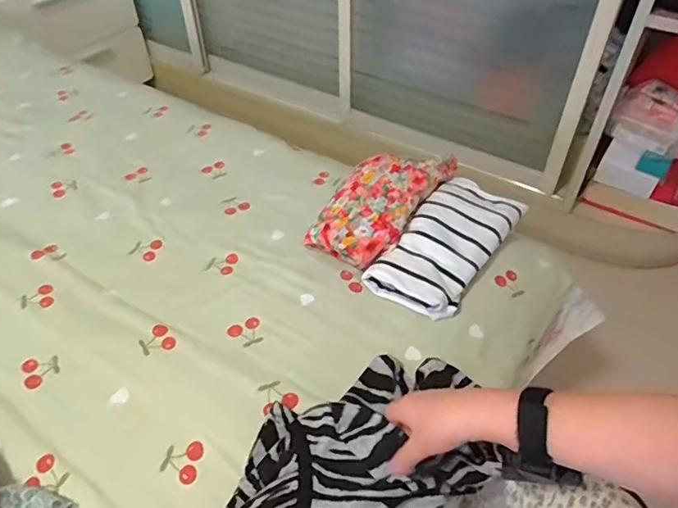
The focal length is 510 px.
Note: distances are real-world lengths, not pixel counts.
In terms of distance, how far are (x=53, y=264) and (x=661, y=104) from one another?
1467 millimetres

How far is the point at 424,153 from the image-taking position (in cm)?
176.0

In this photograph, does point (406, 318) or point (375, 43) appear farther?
point (375, 43)

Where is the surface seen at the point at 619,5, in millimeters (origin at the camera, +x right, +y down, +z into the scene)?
(627, -556, 1113)

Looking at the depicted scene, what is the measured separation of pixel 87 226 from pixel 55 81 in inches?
23.30

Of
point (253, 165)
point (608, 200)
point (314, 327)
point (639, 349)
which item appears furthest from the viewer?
point (608, 200)

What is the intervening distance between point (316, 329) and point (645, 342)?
96.5cm

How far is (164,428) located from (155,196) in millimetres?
464

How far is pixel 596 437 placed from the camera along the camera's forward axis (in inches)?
15.35

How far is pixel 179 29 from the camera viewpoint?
2005 mm

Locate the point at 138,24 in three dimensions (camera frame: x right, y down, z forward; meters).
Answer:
(-0.808, -0.929, 2.100)

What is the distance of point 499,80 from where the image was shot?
4.866 feet

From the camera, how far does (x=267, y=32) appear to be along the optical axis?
1.998 metres

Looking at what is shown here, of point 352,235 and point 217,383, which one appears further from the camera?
point 352,235

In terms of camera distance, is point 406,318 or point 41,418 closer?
point 41,418

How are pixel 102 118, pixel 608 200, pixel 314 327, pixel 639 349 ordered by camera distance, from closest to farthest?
pixel 314 327 < pixel 102 118 < pixel 639 349 < pixel 608 200

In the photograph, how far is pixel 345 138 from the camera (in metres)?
1.843

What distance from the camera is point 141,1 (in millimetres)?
2018

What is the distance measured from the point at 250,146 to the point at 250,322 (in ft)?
1.433

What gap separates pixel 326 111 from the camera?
1884mm

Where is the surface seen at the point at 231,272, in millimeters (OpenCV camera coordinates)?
(-163, 28, 787)

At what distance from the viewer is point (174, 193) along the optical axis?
937mm

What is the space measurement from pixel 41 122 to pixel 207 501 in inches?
36.13
